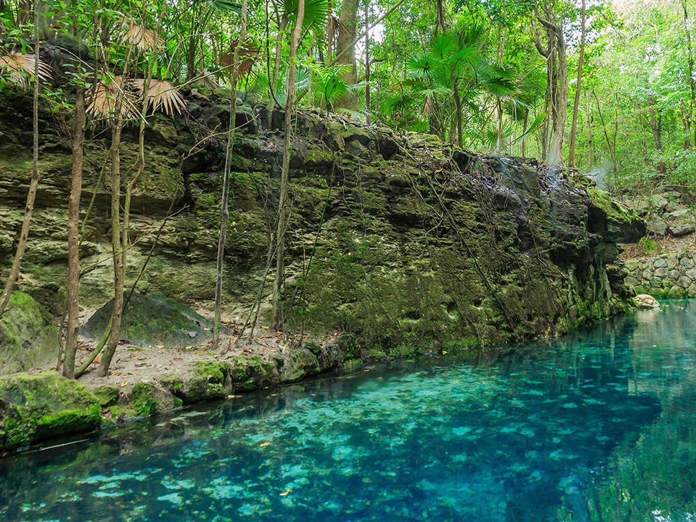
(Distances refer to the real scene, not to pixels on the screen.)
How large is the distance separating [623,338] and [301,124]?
27.9ft

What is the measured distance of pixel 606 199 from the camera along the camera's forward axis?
13741 millimetres

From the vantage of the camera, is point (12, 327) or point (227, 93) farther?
point (227, 93)

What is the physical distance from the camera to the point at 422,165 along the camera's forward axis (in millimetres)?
10307

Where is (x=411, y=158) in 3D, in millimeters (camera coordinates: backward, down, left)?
(-10228, -2232, -1404)

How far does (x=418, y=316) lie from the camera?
374 inches

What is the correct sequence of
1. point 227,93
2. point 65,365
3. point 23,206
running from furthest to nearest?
point 227,93, point 23,206, point 65,365

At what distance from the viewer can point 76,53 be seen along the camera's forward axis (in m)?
7.03

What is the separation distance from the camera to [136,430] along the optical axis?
508 cm

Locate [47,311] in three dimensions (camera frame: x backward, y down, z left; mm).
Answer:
(-6536, 559, 3541)

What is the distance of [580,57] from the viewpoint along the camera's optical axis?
47.0 feet

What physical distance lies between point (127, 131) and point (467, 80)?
287 inches

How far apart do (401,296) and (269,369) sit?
3.37m

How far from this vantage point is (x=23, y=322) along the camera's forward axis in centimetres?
583

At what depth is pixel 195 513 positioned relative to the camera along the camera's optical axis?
3.42 meters

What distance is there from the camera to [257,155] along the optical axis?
8687 mm

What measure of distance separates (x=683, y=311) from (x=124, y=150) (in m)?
17.2

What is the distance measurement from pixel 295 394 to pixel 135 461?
236 centimetres

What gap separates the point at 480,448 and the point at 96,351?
4093 millimetres

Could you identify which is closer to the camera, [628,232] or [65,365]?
[65,365]

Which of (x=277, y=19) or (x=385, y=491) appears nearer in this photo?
(x=385, y=491)

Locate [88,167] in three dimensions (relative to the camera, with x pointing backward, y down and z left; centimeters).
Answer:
(-729, -134, 353)

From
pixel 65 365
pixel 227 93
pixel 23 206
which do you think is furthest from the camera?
pixel 227 93
